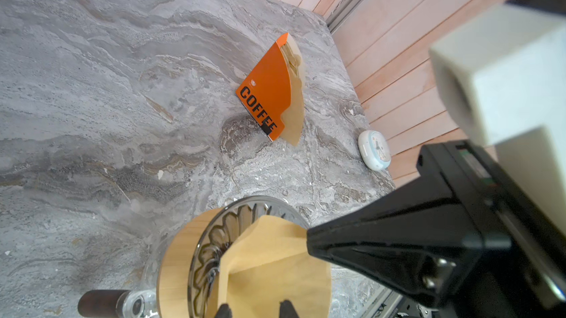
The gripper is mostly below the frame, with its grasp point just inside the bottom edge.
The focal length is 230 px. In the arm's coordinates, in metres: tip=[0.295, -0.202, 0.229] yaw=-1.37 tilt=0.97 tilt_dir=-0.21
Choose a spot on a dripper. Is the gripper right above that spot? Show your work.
Dripper: pixel (208, 243)
Where the gripper would land: (187, 302)
Offset right in the image ≈ -0.006 m (measured parallel to the ground, though from here the point appears right of the landing spot)
Offset up in the image ≈ 0.033 m
Image right, in the arm's axes = (cos(yaw), sin(yaw)) = (cos(-1.37), sin(-1.37)) = (0.199, -0.980)
Image up, in the arm's axes = (-sin(yaw), cos(yaw)) = (0.980, 0.199)
Move = offset right * image right + offset up * image up = -0.006 * (0.199, -0.980) + 0.033 * (0.980, 0.199) = (0.031, 0.012) m
Target = tip + move = (0.295, -0.202) + (0.031, 0.012) = (0.326, -0.190) m
Distance to move = sqrt(0.031^2 + 0.012^2) = 0.033 m
Lined up (within 0.02 m)? 0.033 >= 0.02, so no
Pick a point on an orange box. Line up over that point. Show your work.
Orange box: pixel (267, 86)
Where the gripper would land: (187, 302)
Offset right in the image ≈ 0.114 m
Offset up in the image ≈ 0.301 m
Image right, in the arm's axes = (cos(yaw), sin(yaw)) = (cos(-1.37), sin(-1.37)) = (0.199, -0.980)
Image up, in the arm's axes = (-sin(yaw), cos(yaw)) = (0.980, 0.199)
Move = offset right * image right + offset up * image up = 0.114 * (0.199, -0.980) + 0.301 * (0.980, 0.199) = (0.318, -0.052) m
Target = tip + move = (0.295, -0.202) + (0.318, -0.052) = (0.613, -0.254) m
Distance to move = sqrt(0.318^2 + (-0.052)^2) = 0.322 m
Lined up to begin with (within 0.02 m)? 0.322 >= 0.02, so no
